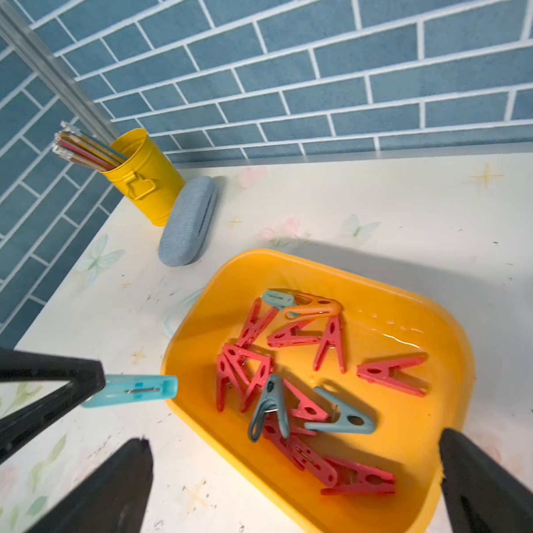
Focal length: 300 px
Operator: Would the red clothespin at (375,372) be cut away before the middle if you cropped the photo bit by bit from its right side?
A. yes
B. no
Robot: A.
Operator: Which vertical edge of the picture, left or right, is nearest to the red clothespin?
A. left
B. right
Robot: B.
